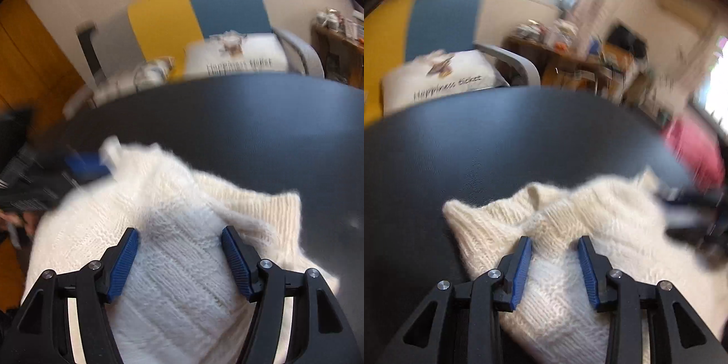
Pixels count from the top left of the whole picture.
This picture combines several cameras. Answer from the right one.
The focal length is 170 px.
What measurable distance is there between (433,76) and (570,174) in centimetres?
70.1

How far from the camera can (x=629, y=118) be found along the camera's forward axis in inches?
17.02

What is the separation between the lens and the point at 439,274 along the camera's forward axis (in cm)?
10.2

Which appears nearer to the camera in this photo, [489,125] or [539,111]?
[489,125]

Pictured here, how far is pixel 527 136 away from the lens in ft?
0.76

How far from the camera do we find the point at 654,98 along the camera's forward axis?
2.14 meters

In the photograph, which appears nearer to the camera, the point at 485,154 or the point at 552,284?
the point at 552,284

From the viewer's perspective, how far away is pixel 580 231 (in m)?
0.12

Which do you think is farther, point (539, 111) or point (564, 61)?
point (564, 61)

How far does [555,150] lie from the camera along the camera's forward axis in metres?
0.23

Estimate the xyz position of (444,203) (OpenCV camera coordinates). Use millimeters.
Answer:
(-96, 18, 141)

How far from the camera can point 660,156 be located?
0.35 m

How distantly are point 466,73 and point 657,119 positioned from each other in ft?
8.67

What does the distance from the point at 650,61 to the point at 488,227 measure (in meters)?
3.29

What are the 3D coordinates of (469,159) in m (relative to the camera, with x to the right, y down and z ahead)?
(-0.086, -0.026, 0.179)

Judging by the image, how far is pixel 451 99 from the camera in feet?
0.80

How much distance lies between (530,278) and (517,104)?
0.895ft

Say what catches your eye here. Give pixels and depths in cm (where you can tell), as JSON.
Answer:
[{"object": "knit sweater", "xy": [586, 224]}, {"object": "cluttered desk", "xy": [586, 64], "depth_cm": 131.1}, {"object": "black table", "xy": [474, 145], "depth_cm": 19.4}]
